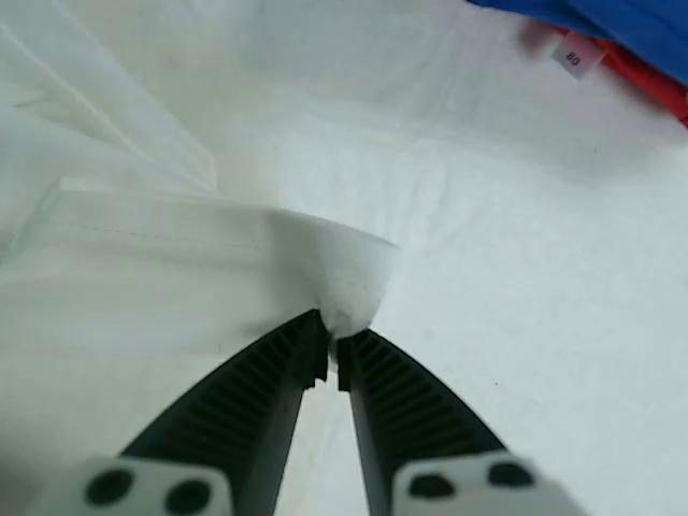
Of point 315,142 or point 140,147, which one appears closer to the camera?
point 140,147

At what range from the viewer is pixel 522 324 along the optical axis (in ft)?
0.669

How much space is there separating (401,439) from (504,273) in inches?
5.26

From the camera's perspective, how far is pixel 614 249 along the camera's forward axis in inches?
7.85

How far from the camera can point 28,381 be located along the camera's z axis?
19.1cm

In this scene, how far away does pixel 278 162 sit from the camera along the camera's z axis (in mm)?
179

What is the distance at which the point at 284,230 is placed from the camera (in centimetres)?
14.3

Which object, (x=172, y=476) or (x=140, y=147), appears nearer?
(x=172, y=476)

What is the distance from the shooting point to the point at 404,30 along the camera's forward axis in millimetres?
171

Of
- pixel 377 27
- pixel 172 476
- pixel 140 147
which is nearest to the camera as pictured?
pixel 172 476

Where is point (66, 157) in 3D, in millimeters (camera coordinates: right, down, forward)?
(-83, -29, 139)

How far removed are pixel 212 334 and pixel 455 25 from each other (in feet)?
0.445

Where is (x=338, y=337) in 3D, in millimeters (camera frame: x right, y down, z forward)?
(-4, 19, 117)

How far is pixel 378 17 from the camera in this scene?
170 mm

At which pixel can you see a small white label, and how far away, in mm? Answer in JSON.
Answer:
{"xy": [571, 57], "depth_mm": 162}

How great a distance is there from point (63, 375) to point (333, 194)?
0.128 m

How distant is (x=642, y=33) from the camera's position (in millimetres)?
118

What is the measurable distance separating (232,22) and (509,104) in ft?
0.337
